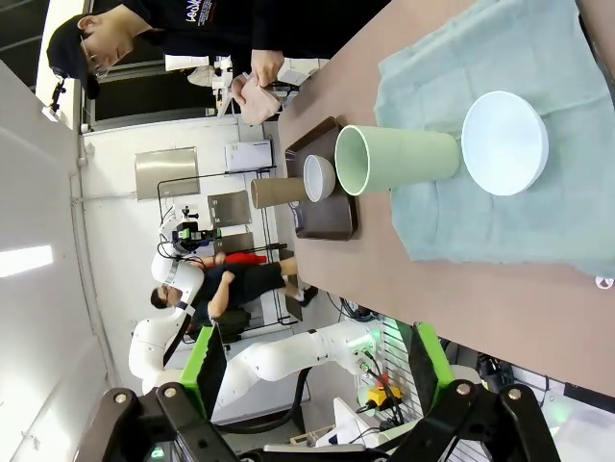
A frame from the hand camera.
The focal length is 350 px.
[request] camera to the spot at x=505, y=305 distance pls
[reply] 41.5 centimetres.
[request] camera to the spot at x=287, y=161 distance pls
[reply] 110.1 centimetres.
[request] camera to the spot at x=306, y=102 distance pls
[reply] 92.8 centimetres.
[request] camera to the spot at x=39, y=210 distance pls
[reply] 283.2 centimetres.
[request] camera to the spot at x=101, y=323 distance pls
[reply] 413.5 centimetres.
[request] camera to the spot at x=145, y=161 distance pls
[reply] 442.9 centimetres.
